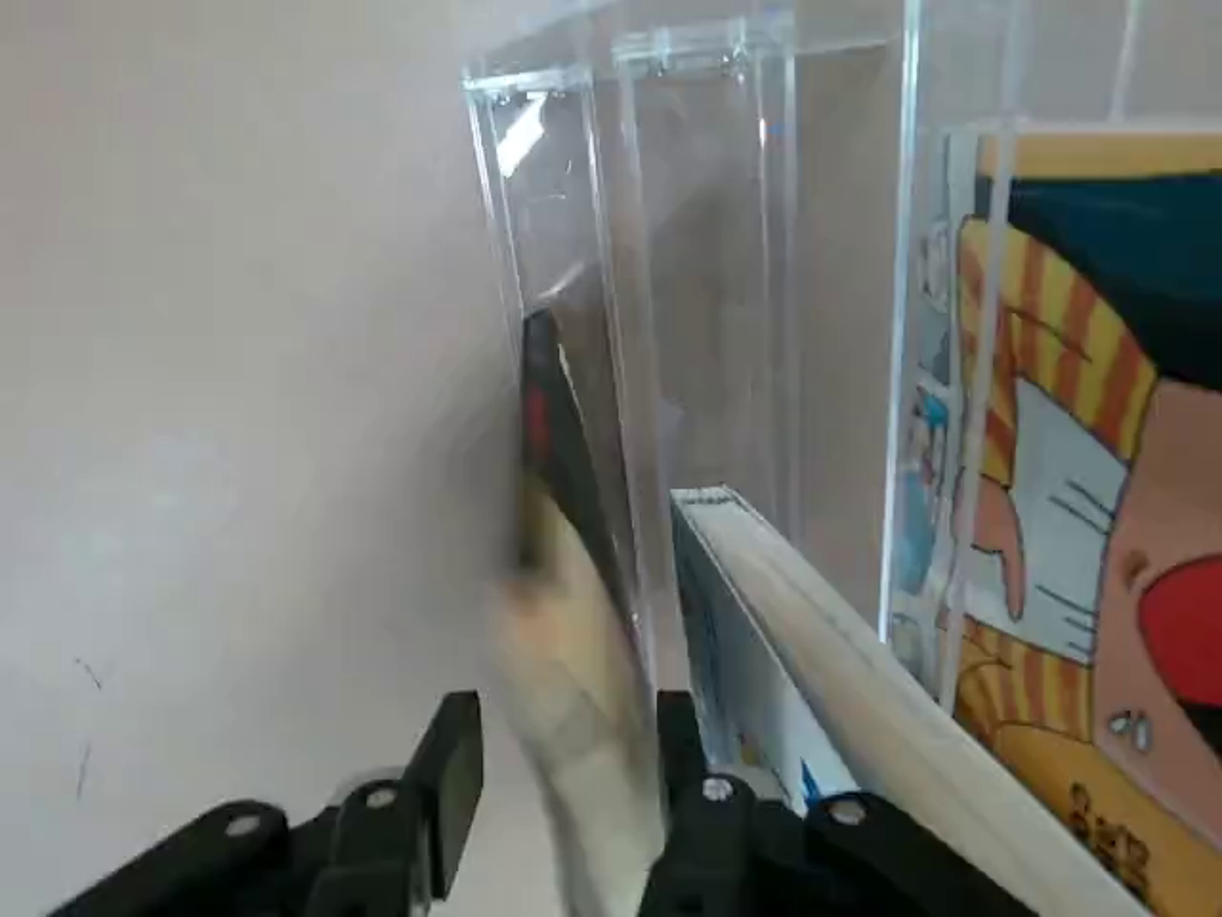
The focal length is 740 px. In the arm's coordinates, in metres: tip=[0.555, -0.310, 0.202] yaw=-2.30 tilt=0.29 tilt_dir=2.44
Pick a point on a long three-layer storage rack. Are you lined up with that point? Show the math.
Long three-layer storage rack: pixel (631, 115)
Spot straight below the gripper: (575, 677)
Gap right in the picture ~ 0.017 m
Gap up in the picture ~ 0.122 m
Picture right, in the arm's axes = (cos(yaw), sin(yaw)) = (cos(-2.30), sin(-2.30)) = (-0.666, -0.746)
Picture up, in the arm's axes = (-sin(yaw), cos(yaw)) = (0.746, -0.666)
Move = gap right * picture right + gap up * picture up = 0.017 * (-0.666, -0.746) + 0.122 * (0.746, -0.666) = (0.080, -0.094) m
New position = tip + move = (0.555, -0.310) + (0.080, -0.094) = (0.635, -0.404) m
Distance to move = sqrt(0.080**2 + (-0.094)**2) = 0.123 m
Lined up (within 0.02 m)? 0.123 >= 0.02, so no
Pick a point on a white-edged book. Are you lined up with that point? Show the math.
White-edged book: pixel (820, 652)
Spot straight below the gripper: (575, 677)
Gap right in the picture ~ 0.056 m
Gap up in the picture ~ 0.005 m
Picture right, in the arm's axes = (cos(yaw), sin(yaw)) = (cos(-2.30), sin(-2.30)) = (-0.666, -0.746)
Picture up, in the arm's axes = (-sin(yaw), cos(yaw)) = (0.746, -0.666)
Move = gap right * picture right + gap up * picture up = 0.056 * (-0.666, -0.746) + 0.005 * (0.746, -0.666) = (-0.034, -0.045) m
New position = tip + move = (0.555, -0.310) + (-0.034, -0.045) = (0.521, -0.355) m
Distance to move = sqrt((-0.034)**2 + (-0.045)**2) = 0.056 m
Lined up (within 0.02 m)? 0.056 >= 0.02, so no
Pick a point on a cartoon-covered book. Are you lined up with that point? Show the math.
Cartoon-covered book: pixel (1070, 478)
Spot straight below the gripper: (575, 677)
Gap right in the picture ~ 0.081 m
Gap up in the picture ~ 0.063 m
Picture right, in the arm's axes = (cos(yaw), sin(yaw)) = (cos(-2.30), sin(-2.30)) = (-0.666, -0.746)
Picture up, in the arm's axes = (-sin(yaw), cos(yaw)) = (0.746, -0.666)
Move = gap right * picture right + gap up * picture up = 0.081 * (-0.666, -0.746) + 0.063 * (0.746, -0.666) = (-0.007, -0.102) m
New position = tip + move = (0.555, -0.310) + (-0.007, -0.102) = (0.548, -0.412) m
Distance to move = sqrt((-0.007)**2 + (-0.102)**2) = 0.102 m
Lined up (within 0.02 m)? 0.102 >= 0.02, so no
